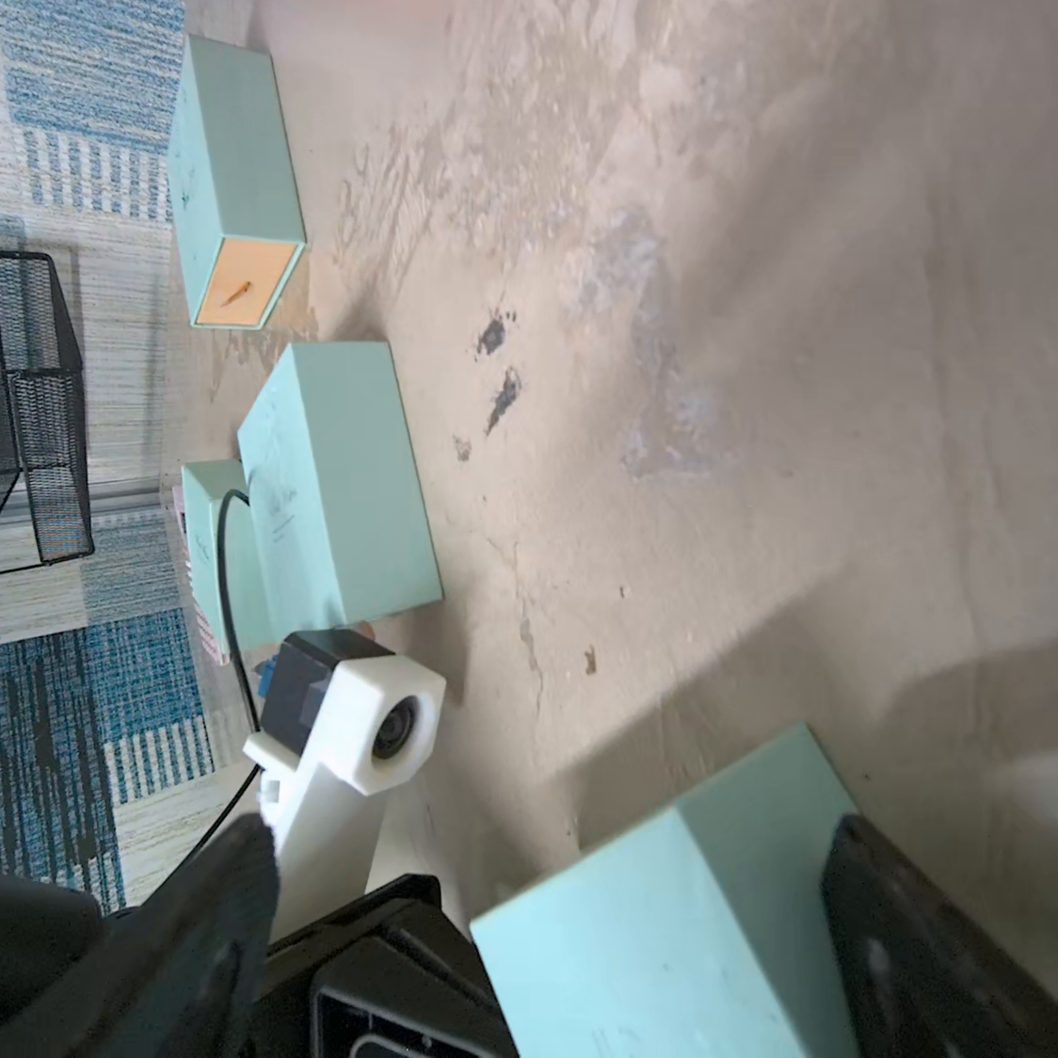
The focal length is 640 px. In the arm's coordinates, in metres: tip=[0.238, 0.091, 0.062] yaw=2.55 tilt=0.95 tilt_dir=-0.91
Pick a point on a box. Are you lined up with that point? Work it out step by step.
Box: at (237, 216)
Going straight down, the gripper lands at: (763, 729)
Offset right in the picture ≈ -0.253 m
Offset up in the picture ≈ 0.119 m
Picture right, in the arm's axes = (cos(yaw), sin(yaw)) = (cos(2.55), sin(2.55)) = (-0.830, 0.558)
Picture up, in the arm's axes = (-sin(yaw), cos(yaw)) = (-0.558, -0.830)
Move = offset right · picture right + offset up · picture up = -0.253 · (-0.830, 0.558) + 0.119 · (-0.558, -0.830) = (0.144, -0.240) m
Goal = tip + move = (0.238, 0.091) + (0.144, -0.240) = (0.382, -0.149) m
Length of the move = √(0.144² + (-0.240)²) = 0.280 m
Lined up (within 0.02 m)? 0.280 ≥ 0.02, so no
